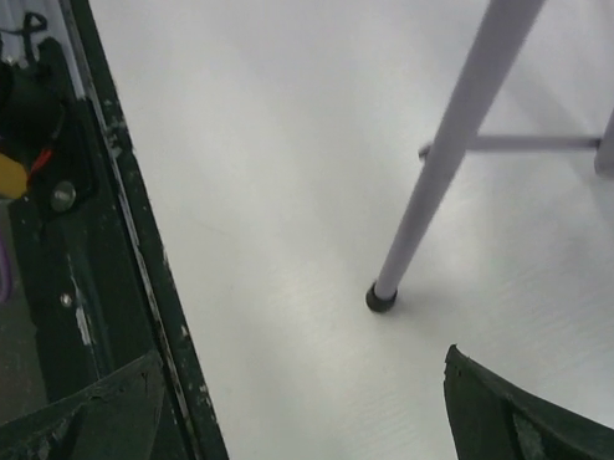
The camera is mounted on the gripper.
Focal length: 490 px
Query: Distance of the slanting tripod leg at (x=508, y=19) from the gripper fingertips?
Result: About 11.3 cm.
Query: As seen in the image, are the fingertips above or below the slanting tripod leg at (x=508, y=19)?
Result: Below.
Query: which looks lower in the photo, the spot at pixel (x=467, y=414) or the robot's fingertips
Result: The spot at pixel (x=467, y=414).
